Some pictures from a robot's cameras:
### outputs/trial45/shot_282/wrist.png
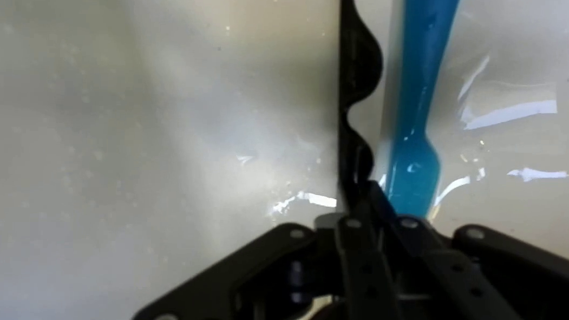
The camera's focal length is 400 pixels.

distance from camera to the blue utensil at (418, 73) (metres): 0.163
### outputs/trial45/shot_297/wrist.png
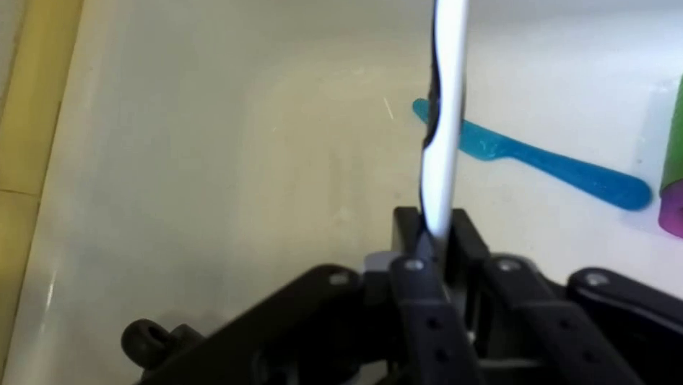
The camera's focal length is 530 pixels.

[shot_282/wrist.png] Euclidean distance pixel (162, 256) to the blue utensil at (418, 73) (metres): 0.128
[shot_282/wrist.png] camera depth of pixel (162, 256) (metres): 0.158
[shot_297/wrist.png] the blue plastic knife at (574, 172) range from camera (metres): 0.370
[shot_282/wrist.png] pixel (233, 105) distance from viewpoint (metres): 0.177
